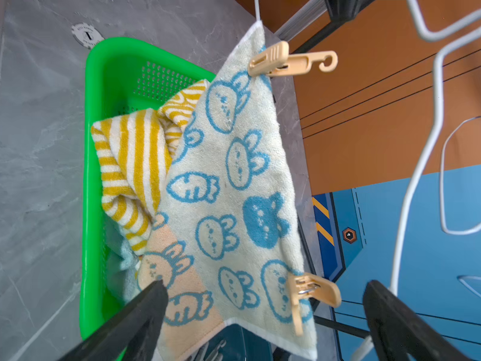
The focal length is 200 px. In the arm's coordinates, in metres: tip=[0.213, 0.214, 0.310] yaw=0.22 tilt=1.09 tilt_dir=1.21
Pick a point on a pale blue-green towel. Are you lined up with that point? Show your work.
Pale blue-green towel: pixel (125, 250)
Spot straight below the gripper: (119, 269)
Gap right in the picture ≈ 0.001 m
Gap up in the picture ≈ 0.023 m
Picture right, in the arm's axes = (cos(yaw), sin(yaw)) = (cos(0.22), sin(0.22)) = (0.976, 0.218)
Picture up, in the arm's axes = (-sin(yaw), cos(yaw)) = (-0.218, 0.976)
Move = gap right × picture right + gap up × picture up = 0.001 × (0.976, 0.218) + 0.023 × (-0.218, 0.976) = (-0.004, 0.023) m
New position = tip + move = (0.213, 0.214) + (-0.004, 0.023) = (0.209, 0.237) m
Distance to move = √((-0.004)² + 0.023²) = 0.023 m
Lined up (within 0.02 m)? 0.023 ≥ 0.02, so no
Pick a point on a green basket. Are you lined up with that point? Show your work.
Green basket: pixel (92, 156)
Spot straight below the gripper: (119, 269)
Gap right in the picture ≈ -0.065 m
Gap up in the picture ≈ 0.107 m
Picture right, in the arm's axes = (cos(yaw), sin(yaw)) = (cos(0.22), sin(0.22)) = (0.976, 0.218)
Picture up, in the arm's axes = (-sin(yaw), cos(yaw)) = (-0.218, 0.976)
Move = gap right × picture right + gap up × picture up = -0.065 × (0.976, 0.218) + 0.107 × (-0.218, 0.976) = (-0.087, 0.090) m
New position = tip + move = (0.213, 0.214) + (-0.087, 0.090) = (0.126, 0.304) m
Distance to move = √((-0.087)² + 0.090²) = 0.125 m
Lined up (within 0.02 m)? 0.125 ≥ 0.02, so no
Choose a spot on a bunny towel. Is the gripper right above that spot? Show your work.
Bunny towel: pixel (232, 187)
Spot straight below the gripper: (119, 269)
Gap right in the picture ≈ 0.042 m
Gap up in the picture ≈ 0.078 m
Picture right, in the arm's axes = (cos(yaw), sin(yaw)) = (cos(0.22), sin(0.22)) = (0.976, 0.218)
Picture up, in the arm's axes = (-sin(yaw), cos(yaw)) = (-0.218, 0.976)
Move = gap right × picture right + gap up × picture up = 0.042 × (0.976, 0.218) + 0.078 × (-0.218, 0.976) = (0.024, 0.085) m
New position = tip + move = (0.213, 0.214) + (0.024, 0.085) = (0.237, 0.299) m
Distance to move = √(0.024² + 0.085²) = 0.088 m
Lined up (within 0.02 m)? 0.088 ≥ 0.02, so no
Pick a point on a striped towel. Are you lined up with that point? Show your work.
Striped towel: pixel (132, 162)
Spot straight below the gripper: (119, 269)
Gap right in the picture ≈ -0.032 m, after correcting for the viewing angle (in raw pixels, the point is right of the landing spot)
Gap up in the picture ≈ 0.104 m
Picture right, in the arm's axes = (cos(yaw), sin(yaw)) = (cos(0.22), sin(0.22)) = (0.976, 0.218)
Picture up, in the arm's axes = (-sin(yaw), cos(yaw)) = (-0.218, 0.976)
Move = gap right × picture right + gap up × picture up = -0.032 × (0.976, 0.218) + 0.104 × (-0.218, 0.976) = (-0.054, 0.095) m
New position = tip + move = (0.213, 0.214) + (-0.054, 0.095) = (0.159, 0.309) m
Distance to move = √((-0.054)² + 0.095²) = 0.109 m
Lined up (within 0.02 m)? 0.109 ≥ 0.02, so no
